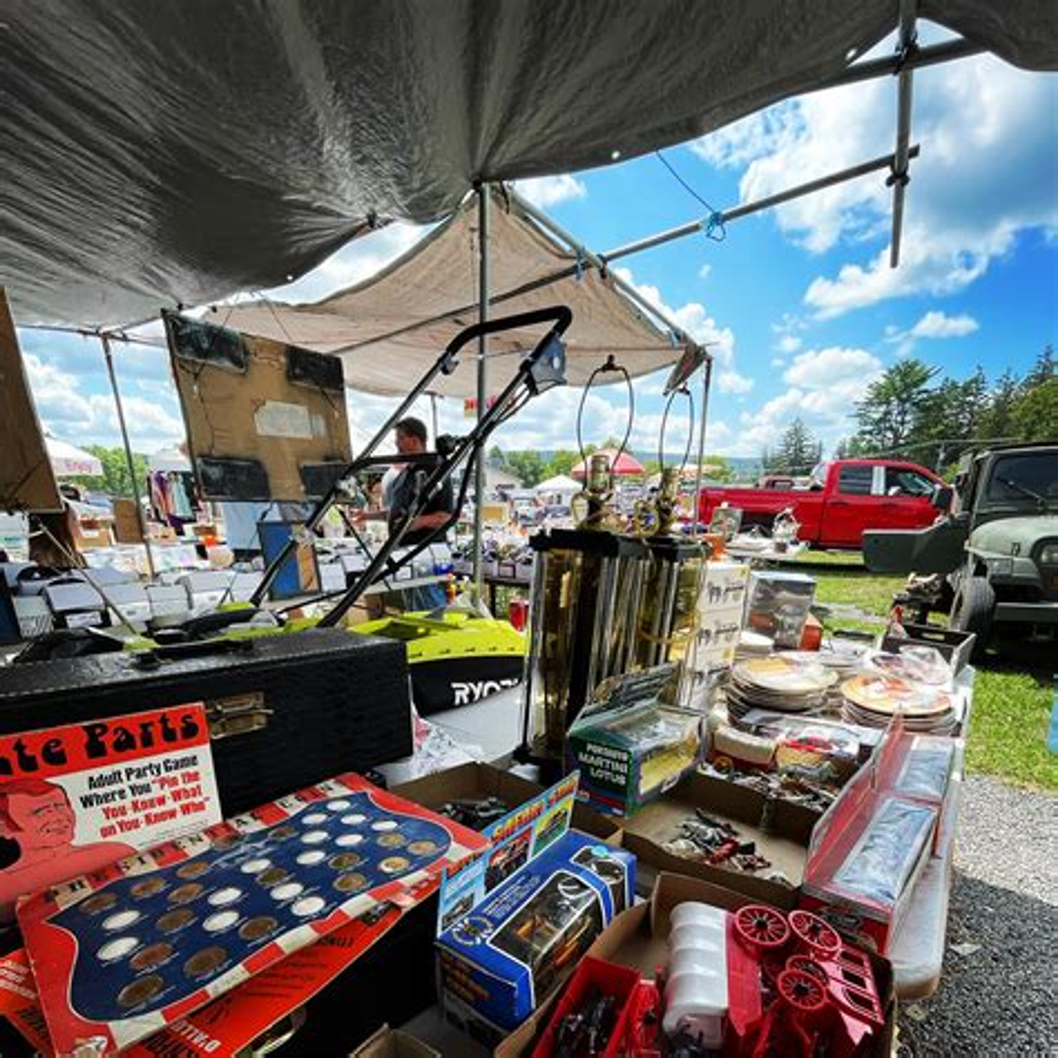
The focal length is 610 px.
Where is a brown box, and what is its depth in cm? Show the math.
Location: (496, 789)
Edge pixels: (393, 786), (617, 824)
Size in pixels = √((617 - 393)² + (824 - 786)²) = 227 px
Real size ≈ 30.8 cm
Depth = focal length · real size / size in pixels = 610 · 30.8 / 227 = 82.8 cm
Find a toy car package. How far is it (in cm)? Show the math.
Location: (530, 934)
Edge pixels: (449, 1016), (614, 849)
Size in pixels = √((614 - 449)² + (1016 - 849)²) = 235 px
Real size ≈ 23.1 cm
Depth = focal length · real size / size in pixels = 610 · 23.1 / 235 = 60.0 cm
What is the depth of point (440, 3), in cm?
100.0
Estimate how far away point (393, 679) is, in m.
0.77
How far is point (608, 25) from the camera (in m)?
1.06
